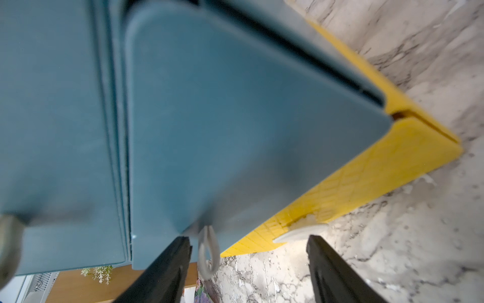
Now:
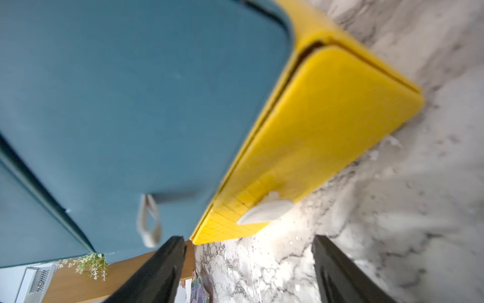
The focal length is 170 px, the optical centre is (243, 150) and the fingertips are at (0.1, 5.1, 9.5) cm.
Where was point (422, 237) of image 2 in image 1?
[457, 269]
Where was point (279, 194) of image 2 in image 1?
[315, 217]
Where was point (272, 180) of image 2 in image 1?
[316, 206]
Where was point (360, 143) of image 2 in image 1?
[399, 179]
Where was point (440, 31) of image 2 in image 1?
[475, 90]
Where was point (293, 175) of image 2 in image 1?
[333, 202]
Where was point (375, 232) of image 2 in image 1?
[408, 260]
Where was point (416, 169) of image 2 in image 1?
[451, 207]
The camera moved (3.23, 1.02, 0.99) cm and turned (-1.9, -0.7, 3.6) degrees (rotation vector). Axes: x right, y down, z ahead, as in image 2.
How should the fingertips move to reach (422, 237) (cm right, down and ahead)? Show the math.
Same point in image 1: (457, 269)
Lens distortion: small
Without the rotation = (457, 269) rotated by (1.9, 0.7, -3.6) degrees = (465, 249)
Shift in x = 465 − 422 = 43 px
Pixels from centre = 465 − 243 = 222 px
Depth = (focal length × move right − pixels from centre × move ahead) ÷ shift = (170 × 3.23 − 222 × 0.99) ÷ 43 = (549.1 − 219.78) ÷ 43 = 329.32 ÷ 43 = 7.7 cm
Right of the camera ≈ 8.2 cm
Down from the camera ≈ 3.7 cm
Offset = (right, down, depth) − fingertips = (8.2, 3.7, 7.7) − (0.1, 5.1, 9.5) = (8.1, -1.4, -1.8) cm
Would closing now pinch that exact spot? no
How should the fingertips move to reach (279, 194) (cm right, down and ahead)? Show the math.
Same point in image 1: (315, 217)
Lens distortion: small
Without the rotation = (315, 217) rotated by (1.9, 0.7, -3.6) degrees = (320, 206)
Shift in x = 320 − 279 = 41 px
Pixels from centre = 320 − 243 = 77 px
Depth = (focal length × move right − pixels from centre × move ahead) ÷ shift = (170 × 3.23 − 77 × 0.99) ÷ 41 = (549.1 − 76.23) ÷ 41 = 472.87 ÷ 41 = 11.5 cm
Right of the camera ≈ 2.5 cm
Down from the camera ≈ 2.8 cm
Offset = (right, down, depth) − fingertips = (2.5, 2.8, 11.5) − (0.1, 5.1, 9.5) = (2.4, -2.3, 2.0) cm
Would closing now pinch that exact spot? no
